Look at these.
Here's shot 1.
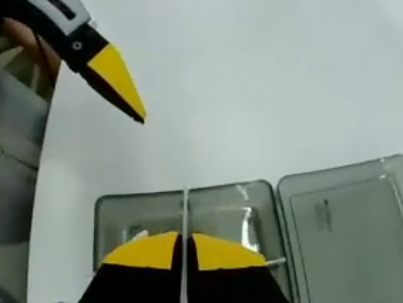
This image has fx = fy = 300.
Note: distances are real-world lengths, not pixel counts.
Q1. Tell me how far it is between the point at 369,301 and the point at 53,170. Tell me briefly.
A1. It comes to 28.3 centimeters.

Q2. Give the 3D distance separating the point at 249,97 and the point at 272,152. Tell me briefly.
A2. They're about 6.3 centimeters apart.

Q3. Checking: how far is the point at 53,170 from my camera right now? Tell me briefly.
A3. The camera is 25.9 centimeters from the point at 53,170.

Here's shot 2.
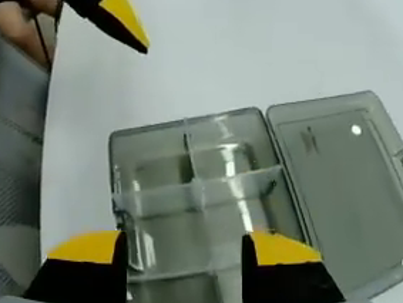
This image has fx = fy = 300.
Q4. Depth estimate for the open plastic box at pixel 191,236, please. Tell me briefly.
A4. I'd say 22.8 centimeters.

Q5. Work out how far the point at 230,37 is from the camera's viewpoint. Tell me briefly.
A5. Close to 32.7 centimeters.

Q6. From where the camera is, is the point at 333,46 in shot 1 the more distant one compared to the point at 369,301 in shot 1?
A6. yes

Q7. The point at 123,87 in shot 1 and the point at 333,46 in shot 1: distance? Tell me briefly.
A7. Best guess: 26.0 centimeters.

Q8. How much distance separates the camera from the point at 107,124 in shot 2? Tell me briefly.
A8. Estimated at 27.9 centimeters.

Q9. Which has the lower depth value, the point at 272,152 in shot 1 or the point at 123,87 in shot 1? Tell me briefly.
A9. The nearer one is the point at 123,87 in shot 1.

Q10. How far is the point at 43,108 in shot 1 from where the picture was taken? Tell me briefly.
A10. It's 29.5 centimeters away.

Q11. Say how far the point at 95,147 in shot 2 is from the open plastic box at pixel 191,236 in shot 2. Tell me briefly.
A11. My estimate is 12.0 centimeters.

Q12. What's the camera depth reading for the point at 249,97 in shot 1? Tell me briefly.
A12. Depth: 28.5 centimeters.

